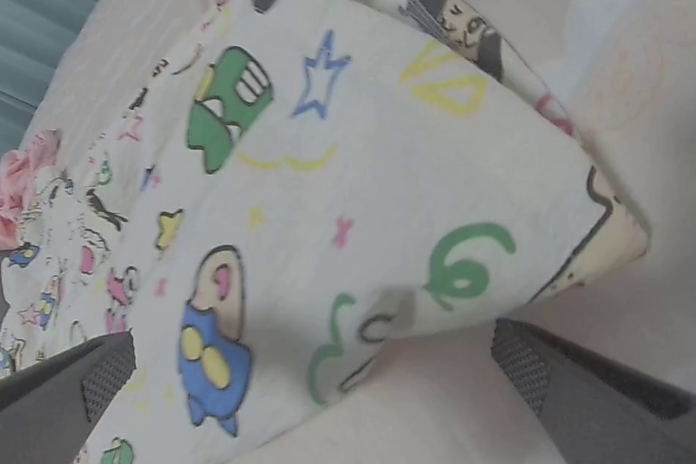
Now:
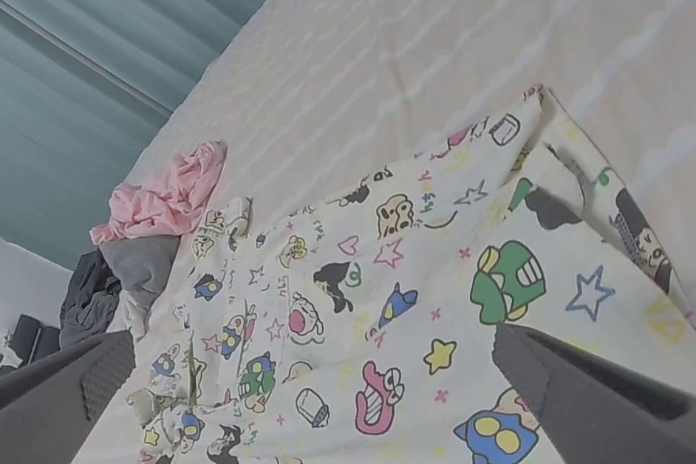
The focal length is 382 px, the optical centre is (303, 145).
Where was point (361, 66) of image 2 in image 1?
[175, 1]
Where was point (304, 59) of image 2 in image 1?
[131, 15]
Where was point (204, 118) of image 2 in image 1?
[54, 108]
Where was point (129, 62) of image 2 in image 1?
out of view
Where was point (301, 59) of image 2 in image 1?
[130, 15]
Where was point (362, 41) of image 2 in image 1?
out of view
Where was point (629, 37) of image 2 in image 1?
out of view
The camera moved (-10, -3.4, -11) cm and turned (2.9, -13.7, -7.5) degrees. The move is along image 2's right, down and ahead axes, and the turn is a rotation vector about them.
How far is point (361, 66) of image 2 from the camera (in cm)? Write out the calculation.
In image 1: (175, 1)
Lens distortion: too large to triangulate
Depth ~ 51.0 cm
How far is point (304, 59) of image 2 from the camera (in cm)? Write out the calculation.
In image 1: (131, 15)
Lens distortion: too large to triangulate
Depth ~ 69.3 cm
